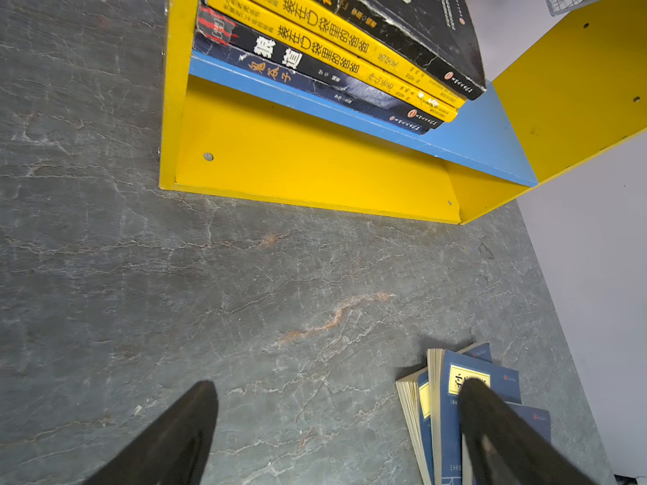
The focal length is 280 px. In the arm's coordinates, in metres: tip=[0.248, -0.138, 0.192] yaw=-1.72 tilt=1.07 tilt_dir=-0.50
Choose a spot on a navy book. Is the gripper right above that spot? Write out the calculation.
Navy book: at (454, 367)
Spot straight below the gripper: (213, 402)
Offset right in the image ≈ 0.271 m
Offset up in the image ≈ 0.035 m
Image right, in the arm's axes = (cos(yaw), sin(yaw)) = (cos(-1.72), sin(-1.72)) = (-0.149, -0.989)
Image up, in the arm's axes = (-sin(yaw), cos(yaw)) = (0.989, -0.149)
Move = offset right × image right + offset up × image up = 0.271 × (-0.149, -0.989) + 0.035 × (0.989, -0.149) = (-0.006, -0.273) m
Goal = tip + move = (0.248, -0.138) + (-0.006, -0.273) = (0.242, -0.411) m
Distance to move = √((-0.006)² + (-0.273)²) = 0.273 m
Lined up (within 0.02 m)? 0.273 ≥ 0.02, so no
